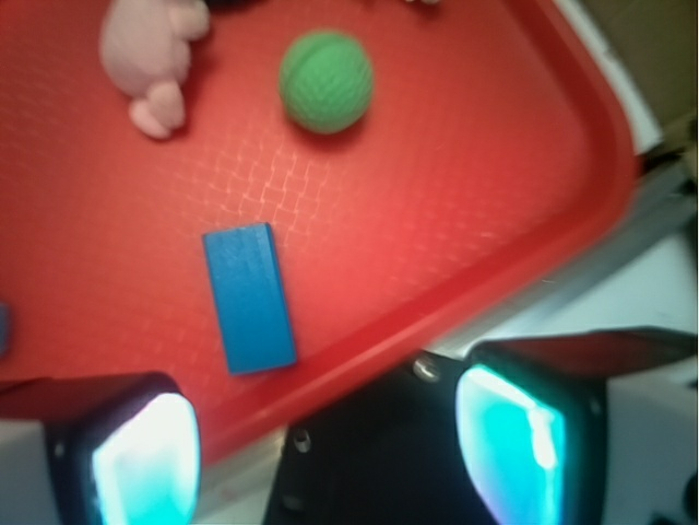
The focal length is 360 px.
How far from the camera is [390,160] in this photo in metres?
0.18

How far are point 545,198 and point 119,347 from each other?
0.23m

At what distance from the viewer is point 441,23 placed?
188mm

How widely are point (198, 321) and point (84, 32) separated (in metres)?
0.17

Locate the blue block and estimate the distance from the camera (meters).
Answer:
(248, 298), 0.158 meters

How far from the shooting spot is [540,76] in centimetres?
19.0

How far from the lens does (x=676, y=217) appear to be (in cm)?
19.1

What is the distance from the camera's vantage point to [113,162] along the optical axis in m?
0.17

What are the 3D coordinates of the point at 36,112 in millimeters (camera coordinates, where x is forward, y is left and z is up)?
(170, 152, 80)

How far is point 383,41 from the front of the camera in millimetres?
185

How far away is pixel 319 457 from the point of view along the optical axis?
0.15 meters

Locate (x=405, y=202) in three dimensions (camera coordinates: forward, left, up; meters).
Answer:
(0.181, -0.037, 0.033)

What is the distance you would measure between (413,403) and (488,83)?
6.61 inches

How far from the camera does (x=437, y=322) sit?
0.16 m

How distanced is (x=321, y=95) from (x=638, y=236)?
18.9 cm
